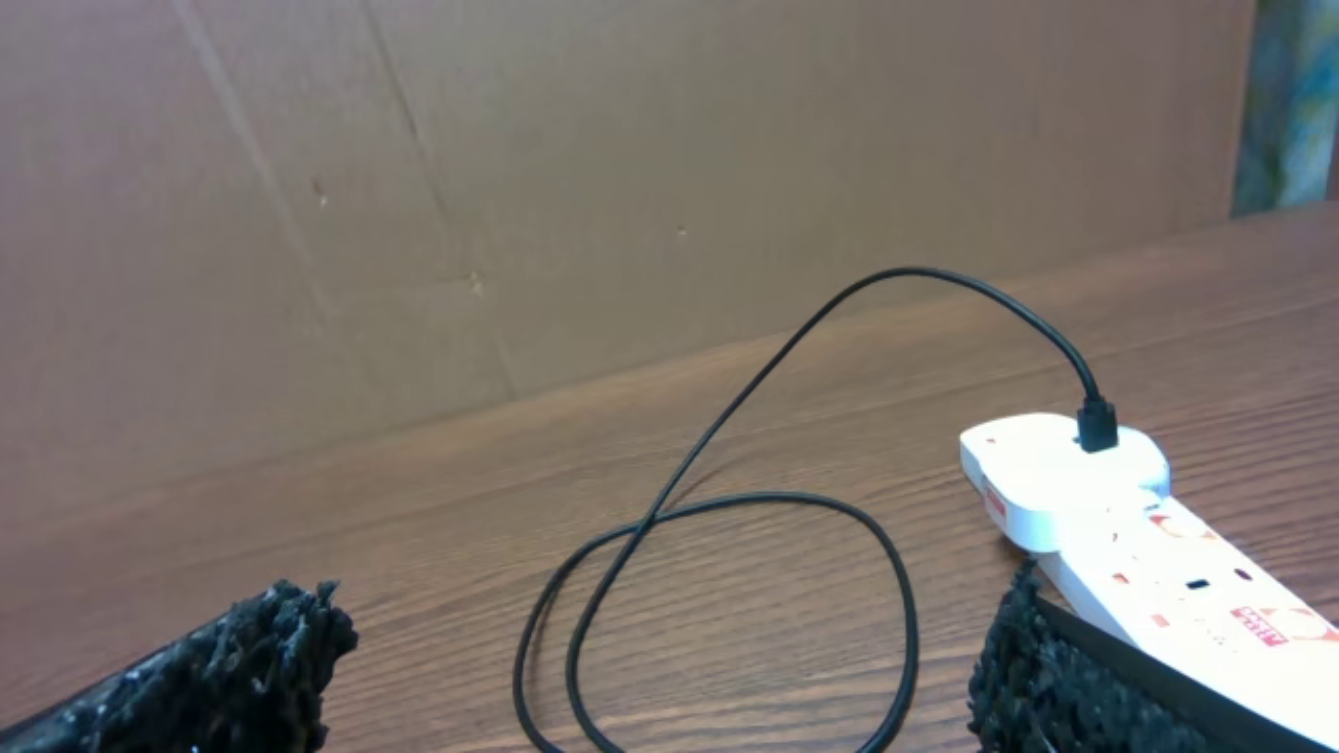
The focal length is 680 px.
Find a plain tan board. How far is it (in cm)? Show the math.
Pixel: (704, 155)
Endpoints: (444, 196), (1229, 196)
Apparent size = 1229 - 444 = 785 px
True size ≈ 68.1 cm
Distance = focal length × true size / apparent size = 680 × 68.1 / 785 = 59.0 cm
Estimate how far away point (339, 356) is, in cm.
64.3
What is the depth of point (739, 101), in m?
0.55
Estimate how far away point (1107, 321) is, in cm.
49.5
